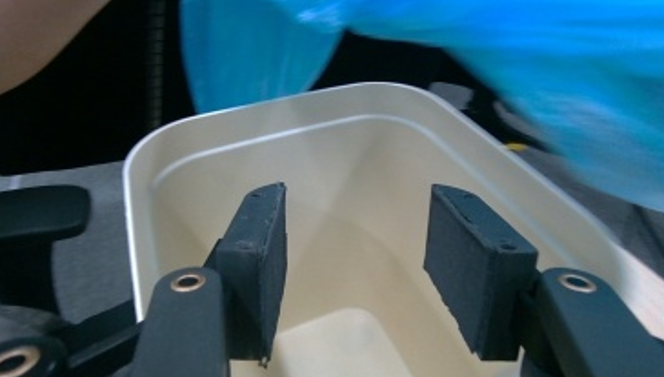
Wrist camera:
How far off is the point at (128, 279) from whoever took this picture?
1.176 m
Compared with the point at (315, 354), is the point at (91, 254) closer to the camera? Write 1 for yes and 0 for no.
0
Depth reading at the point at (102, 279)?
1.175 m
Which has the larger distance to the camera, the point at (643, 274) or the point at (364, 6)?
the point at (643, 274)
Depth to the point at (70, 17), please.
0.286 m
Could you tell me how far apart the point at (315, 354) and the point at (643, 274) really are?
0.453 m
